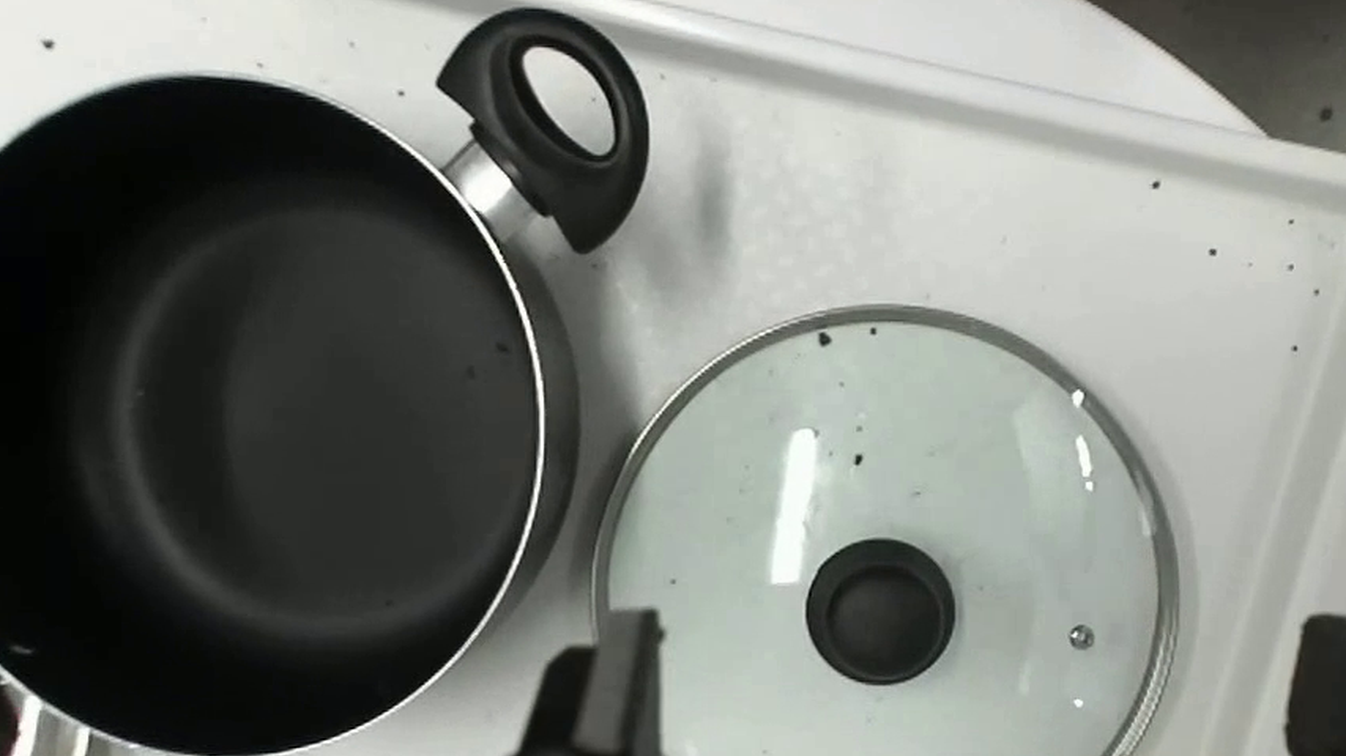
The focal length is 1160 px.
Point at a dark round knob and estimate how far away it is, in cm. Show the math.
Pixel: (881, 602)
Endpoints: (806, 611), (954, 611)
Apparent size = 954 - 806 = 148 px
True size ≈ 5.7 cm
Depth = focal length * true size / apparent size = 1160 * 5.7 / 148 = 44.7 cm
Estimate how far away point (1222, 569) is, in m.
0.48
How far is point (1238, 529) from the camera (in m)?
0.48
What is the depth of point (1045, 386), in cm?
48.4
